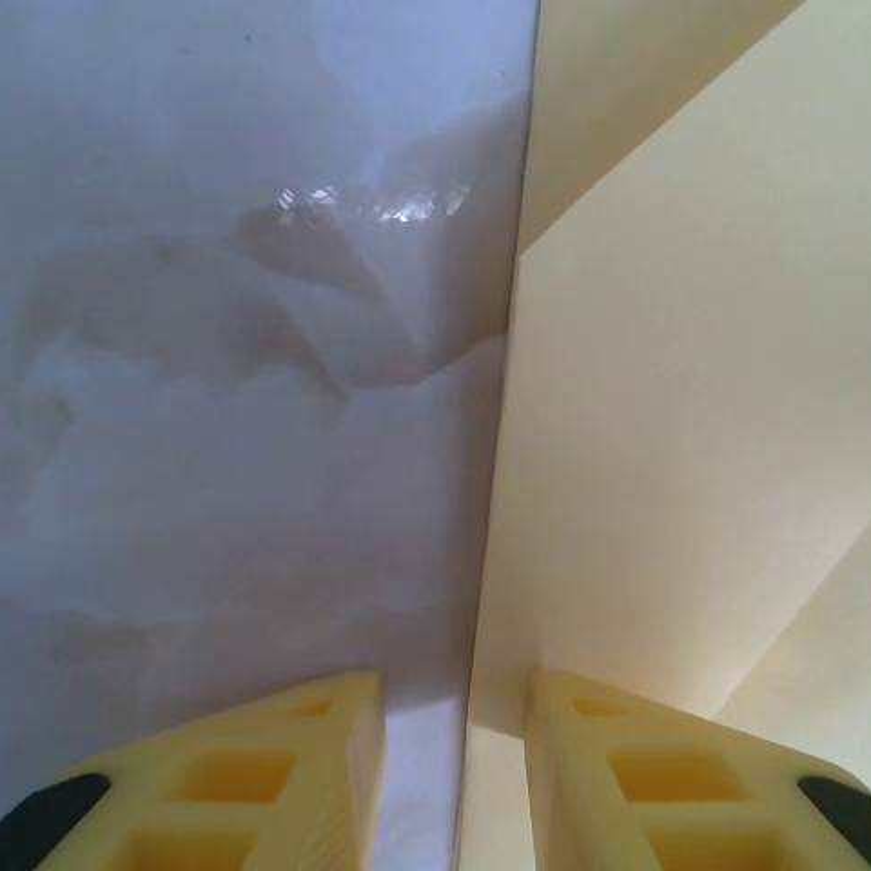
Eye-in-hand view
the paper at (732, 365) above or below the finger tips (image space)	above
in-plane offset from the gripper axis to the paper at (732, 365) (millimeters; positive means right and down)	(+38, -38)
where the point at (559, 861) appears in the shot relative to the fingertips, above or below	below
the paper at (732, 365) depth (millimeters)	98
